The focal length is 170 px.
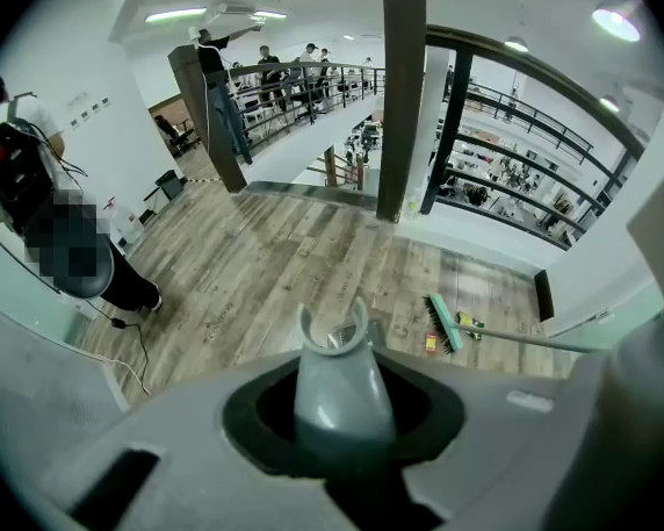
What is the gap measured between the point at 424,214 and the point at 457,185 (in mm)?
3837

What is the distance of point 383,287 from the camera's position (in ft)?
2.870

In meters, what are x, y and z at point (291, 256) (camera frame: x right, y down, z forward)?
(-0.242, -0.056, 1.042)

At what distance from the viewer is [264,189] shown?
150.5 cm

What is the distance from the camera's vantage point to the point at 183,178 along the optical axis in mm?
1912

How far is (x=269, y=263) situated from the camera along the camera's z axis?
102.8cm

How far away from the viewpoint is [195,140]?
3648 millimetres

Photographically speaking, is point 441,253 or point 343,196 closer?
point 441,253

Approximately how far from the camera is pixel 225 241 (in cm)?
118.3

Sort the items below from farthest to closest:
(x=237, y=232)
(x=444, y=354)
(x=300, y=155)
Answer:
(x=300, y=155), (x=237, y=232), (x=444, y=354)

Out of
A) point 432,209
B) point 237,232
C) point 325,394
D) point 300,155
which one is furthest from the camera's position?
point 300,155

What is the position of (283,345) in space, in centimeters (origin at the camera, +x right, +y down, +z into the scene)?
(-22.5, 37.5, 76.3)

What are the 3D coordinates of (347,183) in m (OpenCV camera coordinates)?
(0.347, -1.844, 3.678)

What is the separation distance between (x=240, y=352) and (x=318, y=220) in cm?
93.2

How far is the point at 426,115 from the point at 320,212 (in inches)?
34.98

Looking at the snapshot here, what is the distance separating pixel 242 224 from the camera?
1.260 m

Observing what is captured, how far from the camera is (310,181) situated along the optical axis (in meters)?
2.984

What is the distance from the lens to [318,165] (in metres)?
3.198

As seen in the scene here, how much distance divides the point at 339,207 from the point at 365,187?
2290mm

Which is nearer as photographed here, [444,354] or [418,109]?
[418,109]

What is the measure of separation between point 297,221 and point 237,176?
90.1cm

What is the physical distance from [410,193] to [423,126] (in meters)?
0.377

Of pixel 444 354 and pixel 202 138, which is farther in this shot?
pixel 202 138
